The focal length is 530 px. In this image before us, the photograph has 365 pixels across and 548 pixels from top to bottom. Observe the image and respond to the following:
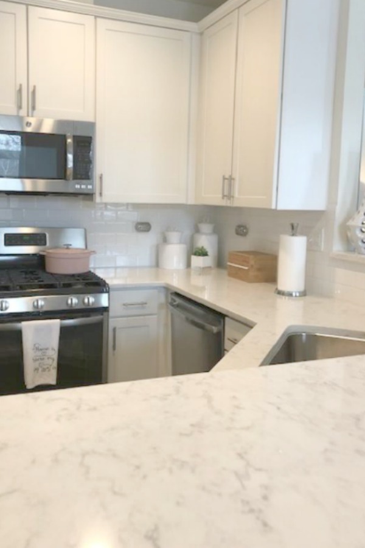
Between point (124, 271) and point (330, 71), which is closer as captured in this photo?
point (330, 71)

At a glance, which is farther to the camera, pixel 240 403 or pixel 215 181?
pixel 215 181

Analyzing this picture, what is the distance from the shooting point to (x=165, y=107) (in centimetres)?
317

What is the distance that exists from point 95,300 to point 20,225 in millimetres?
862

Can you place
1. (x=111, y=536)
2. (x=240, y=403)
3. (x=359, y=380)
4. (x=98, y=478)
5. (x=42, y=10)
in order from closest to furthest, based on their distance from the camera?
(x=111, y=536) < (x=98, y=478) < (x=240, y=403) < (x=359, y=380) < (x=42, y=10)

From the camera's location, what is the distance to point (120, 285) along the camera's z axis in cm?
283

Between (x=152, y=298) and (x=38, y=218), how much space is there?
0.89 metres

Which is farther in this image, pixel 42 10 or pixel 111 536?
pixel 42 10

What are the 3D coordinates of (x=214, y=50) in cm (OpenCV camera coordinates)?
(18, -129, 304)

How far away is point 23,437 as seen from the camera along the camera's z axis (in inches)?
31.6

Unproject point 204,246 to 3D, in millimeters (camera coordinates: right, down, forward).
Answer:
(146, -182, 3457)

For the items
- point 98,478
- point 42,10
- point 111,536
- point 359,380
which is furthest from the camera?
point 42,10

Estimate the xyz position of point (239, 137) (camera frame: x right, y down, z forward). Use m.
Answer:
(0.30, -0.73, 2.80)

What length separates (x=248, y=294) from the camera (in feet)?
8.55

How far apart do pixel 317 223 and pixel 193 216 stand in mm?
1179

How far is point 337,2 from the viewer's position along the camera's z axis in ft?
8.07

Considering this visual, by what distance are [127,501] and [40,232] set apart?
8.79ft

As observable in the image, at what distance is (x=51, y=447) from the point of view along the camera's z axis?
77 centimetres

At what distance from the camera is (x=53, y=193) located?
9.71 feet

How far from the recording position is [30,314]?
2.48 meters

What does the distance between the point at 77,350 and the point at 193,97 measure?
5.55ft

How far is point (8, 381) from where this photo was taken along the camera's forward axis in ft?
8.16

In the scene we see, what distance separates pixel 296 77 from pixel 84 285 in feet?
4.66
